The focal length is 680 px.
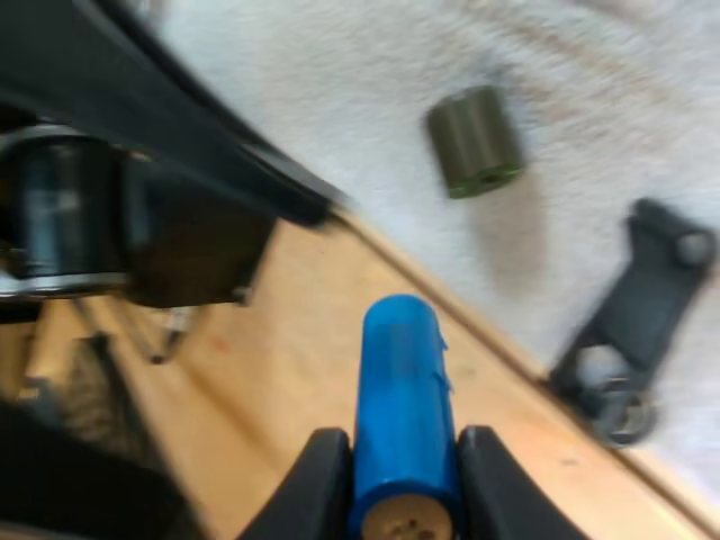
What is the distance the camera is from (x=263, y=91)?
46.8 cm

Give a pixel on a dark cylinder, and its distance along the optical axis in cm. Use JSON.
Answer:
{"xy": [475, 140], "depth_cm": 31.5}

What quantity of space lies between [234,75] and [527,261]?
0.269m

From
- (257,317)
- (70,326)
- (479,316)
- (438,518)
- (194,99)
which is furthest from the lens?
(70,326)

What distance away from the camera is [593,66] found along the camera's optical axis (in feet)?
1.012

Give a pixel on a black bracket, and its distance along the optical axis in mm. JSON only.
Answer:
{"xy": [636, 327], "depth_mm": 287}

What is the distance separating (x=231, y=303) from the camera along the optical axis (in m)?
0.488

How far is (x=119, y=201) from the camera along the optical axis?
1.306 ft

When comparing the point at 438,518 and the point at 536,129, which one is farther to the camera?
the point at 536,129

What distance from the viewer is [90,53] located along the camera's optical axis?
4.19 inches

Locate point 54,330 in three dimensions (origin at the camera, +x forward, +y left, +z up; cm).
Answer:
(70.1, 31.9, -5.0)

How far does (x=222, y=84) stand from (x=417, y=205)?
20.6 cm

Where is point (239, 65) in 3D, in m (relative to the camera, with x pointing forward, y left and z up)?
(0.486, 0.092, 0.152)

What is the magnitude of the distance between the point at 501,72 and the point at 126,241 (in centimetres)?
22.9

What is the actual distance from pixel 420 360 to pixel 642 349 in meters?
0.195

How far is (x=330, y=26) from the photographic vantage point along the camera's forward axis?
422 mm

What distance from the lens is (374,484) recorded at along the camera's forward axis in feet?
0.296

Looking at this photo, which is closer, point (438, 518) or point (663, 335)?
point (438, 518)

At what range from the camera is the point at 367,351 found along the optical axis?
127mm
